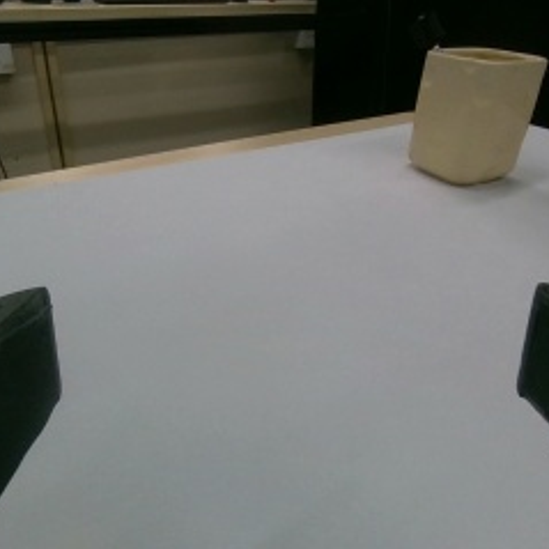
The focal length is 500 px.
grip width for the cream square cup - 9.8 cm
